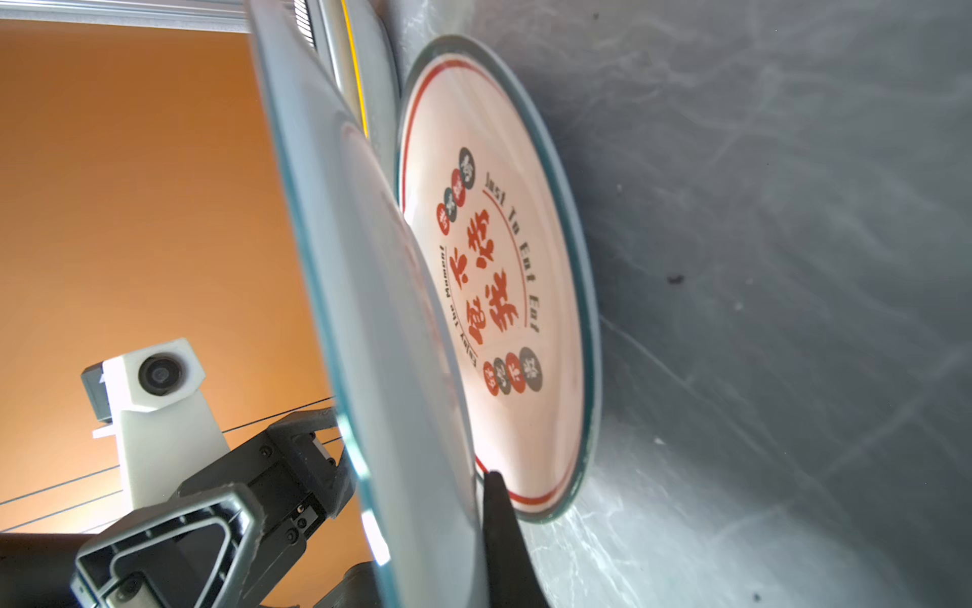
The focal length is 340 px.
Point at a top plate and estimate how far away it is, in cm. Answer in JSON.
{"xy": [484, 191], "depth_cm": 14.4}
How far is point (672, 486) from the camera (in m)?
0.101
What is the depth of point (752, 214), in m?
0.069
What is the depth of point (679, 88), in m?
0.077
